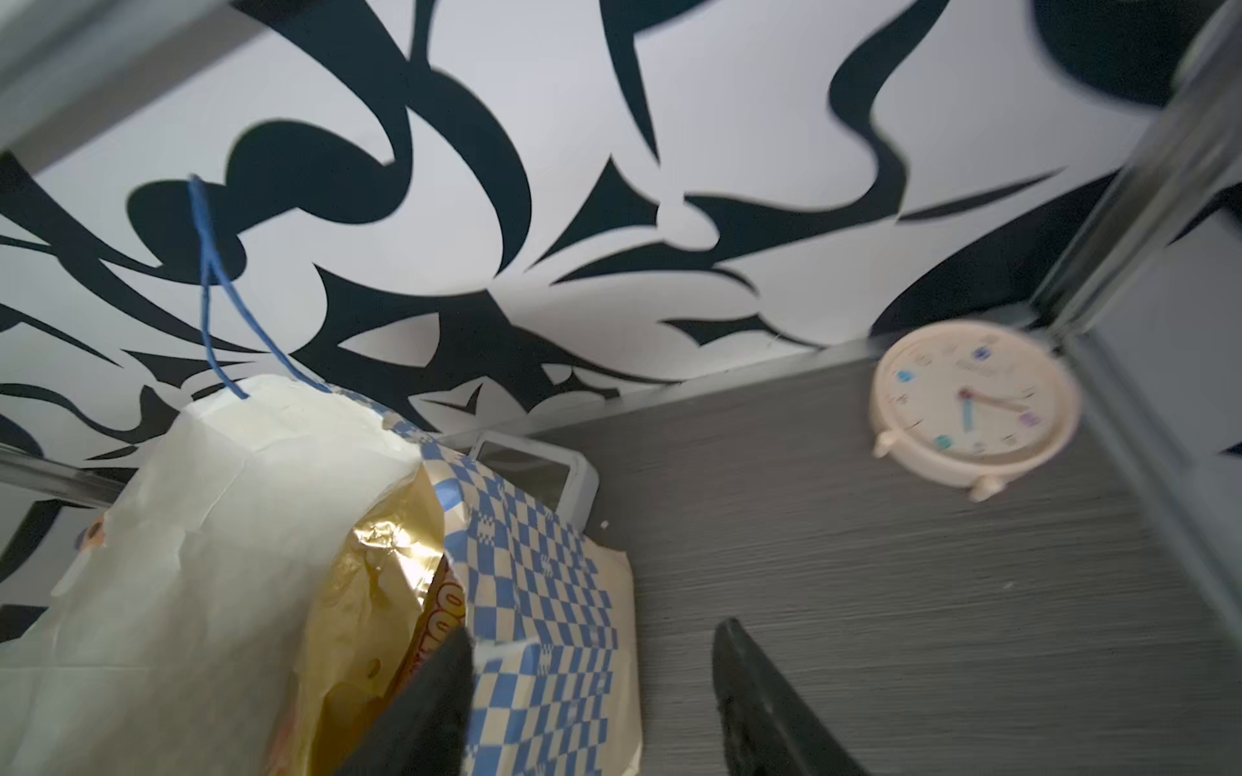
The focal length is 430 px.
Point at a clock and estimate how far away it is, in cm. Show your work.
Position in the image: (977, 402)
Endpoints: (939, 481), (1007, 328)
Span in the image = sqrt((1007 - 939)^2 + (481 - 328)^2) = 167 px
Physical span: about 13.0 cm
Distance from the camera = focal length * physical span / span in the image = 430 * 13.0 / 167 = 33.5 cm
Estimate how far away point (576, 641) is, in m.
0.22
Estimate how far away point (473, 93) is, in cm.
25.7
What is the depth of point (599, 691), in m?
0.26
